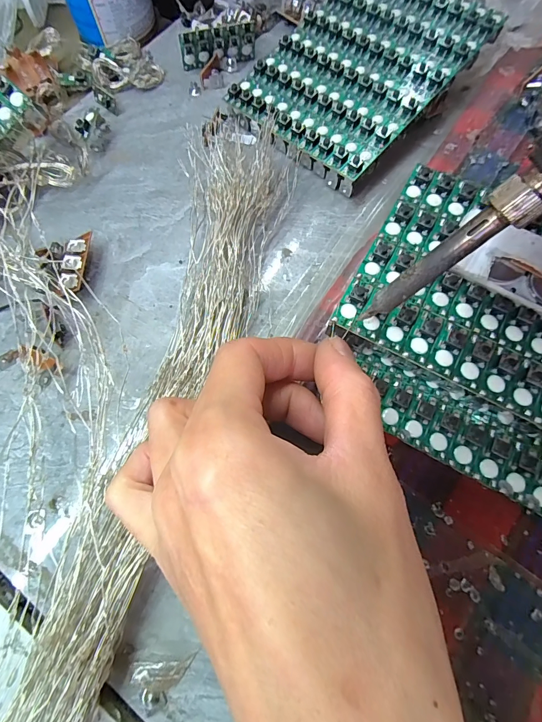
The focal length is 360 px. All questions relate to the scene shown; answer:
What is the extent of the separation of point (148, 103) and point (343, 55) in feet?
0.391

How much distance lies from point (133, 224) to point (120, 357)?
0.076 metres

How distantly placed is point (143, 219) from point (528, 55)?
0.245 m

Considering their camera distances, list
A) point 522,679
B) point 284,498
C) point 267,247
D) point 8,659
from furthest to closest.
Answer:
point 267,247 > point 522,679 > point 8,659 > point 284,498

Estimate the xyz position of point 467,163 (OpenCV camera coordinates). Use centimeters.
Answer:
(10.6, -10.9, 20.6)

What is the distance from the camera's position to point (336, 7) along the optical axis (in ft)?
0.691

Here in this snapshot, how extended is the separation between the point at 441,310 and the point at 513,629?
116mm

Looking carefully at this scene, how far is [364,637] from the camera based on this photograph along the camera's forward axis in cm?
7.3

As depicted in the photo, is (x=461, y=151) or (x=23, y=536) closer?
(x=23, y=536)

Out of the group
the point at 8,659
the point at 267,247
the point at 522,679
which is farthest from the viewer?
the point at 267,247

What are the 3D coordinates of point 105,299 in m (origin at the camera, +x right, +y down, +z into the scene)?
(-0.084, -0.031, 0.175)

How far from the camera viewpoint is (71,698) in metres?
0.111

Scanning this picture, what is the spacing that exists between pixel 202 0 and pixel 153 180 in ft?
0.485

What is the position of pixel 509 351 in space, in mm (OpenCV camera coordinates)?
(87, -4, 142)

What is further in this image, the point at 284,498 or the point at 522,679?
the point at 522,679

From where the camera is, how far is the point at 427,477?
0.506ft

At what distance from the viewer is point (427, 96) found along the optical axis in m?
0.193

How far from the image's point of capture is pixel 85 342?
0.167m

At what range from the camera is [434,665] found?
7.6 cm

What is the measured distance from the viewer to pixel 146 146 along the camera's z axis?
20.6 centimetres

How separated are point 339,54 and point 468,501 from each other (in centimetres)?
23.9

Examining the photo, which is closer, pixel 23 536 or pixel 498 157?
pixel 23 536

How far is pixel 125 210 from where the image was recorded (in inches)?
7.54
